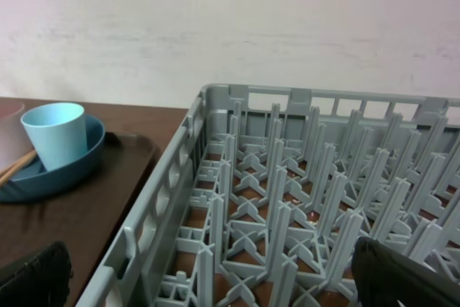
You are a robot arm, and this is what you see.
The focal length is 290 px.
Is the claw currently positioned left of the light blue cup? Yes or no? -> No.
To be centred horizontally in the shot, must the blue plate located at (35, 182) move to the right or to the left? -> Right.
Does 200 millimetres of forward motion undershoot the light blue cup, in terms of where the gripper's fingertips end up? Yes or no? -> Yes.
